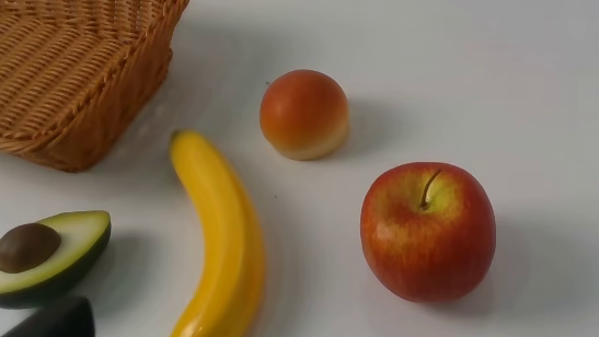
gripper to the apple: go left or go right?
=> right
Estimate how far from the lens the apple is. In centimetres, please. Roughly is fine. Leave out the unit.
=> 35
